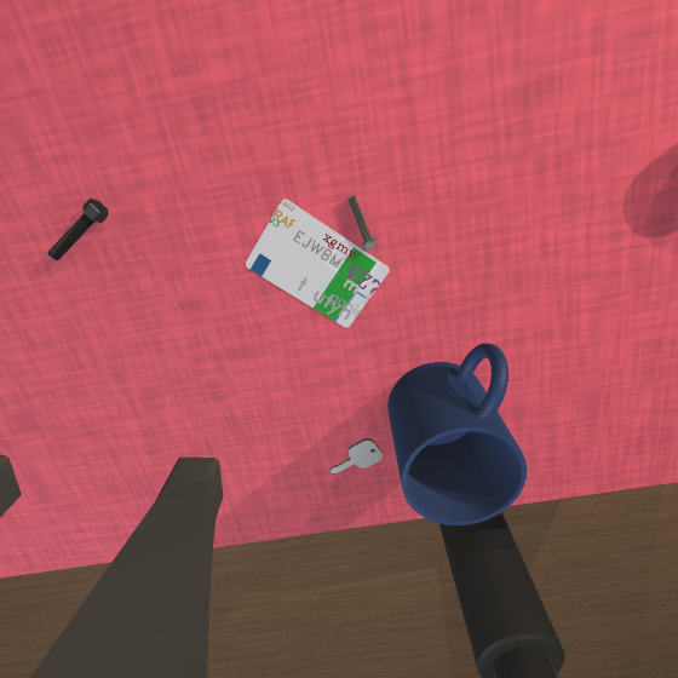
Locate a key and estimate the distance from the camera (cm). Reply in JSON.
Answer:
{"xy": [361, 455], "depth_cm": 36.3}

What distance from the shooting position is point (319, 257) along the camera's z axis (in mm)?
298

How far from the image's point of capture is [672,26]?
246 millimetres

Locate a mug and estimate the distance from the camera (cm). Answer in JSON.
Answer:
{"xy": [459, 460], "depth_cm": 33.4}

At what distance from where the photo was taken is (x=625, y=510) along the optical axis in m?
1.392

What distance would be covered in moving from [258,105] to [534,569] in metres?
1.708

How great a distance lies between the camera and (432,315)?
31.6cm

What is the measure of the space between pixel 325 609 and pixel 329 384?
156.3 centimetres

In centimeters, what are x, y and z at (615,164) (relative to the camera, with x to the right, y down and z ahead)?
(17.4, -11.0, 27.5)

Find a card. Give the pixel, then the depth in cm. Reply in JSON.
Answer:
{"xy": [316, 264], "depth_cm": 30.0}

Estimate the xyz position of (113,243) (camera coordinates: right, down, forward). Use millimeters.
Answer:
(-153, -64, 296)

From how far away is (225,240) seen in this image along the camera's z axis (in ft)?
0.967

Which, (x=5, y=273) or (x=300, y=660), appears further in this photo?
(x=300, y=660)

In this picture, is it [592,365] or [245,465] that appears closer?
[592,365]

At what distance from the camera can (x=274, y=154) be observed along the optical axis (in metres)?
0.273

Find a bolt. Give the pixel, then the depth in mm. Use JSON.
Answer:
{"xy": [361, 224], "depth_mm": 284}

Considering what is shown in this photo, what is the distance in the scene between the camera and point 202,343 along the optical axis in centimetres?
32.5

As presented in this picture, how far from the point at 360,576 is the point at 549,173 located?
5.081ft

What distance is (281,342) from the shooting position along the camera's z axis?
0.325 metres

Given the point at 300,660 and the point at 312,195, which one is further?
the point at 300,660

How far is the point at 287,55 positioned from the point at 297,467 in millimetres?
299
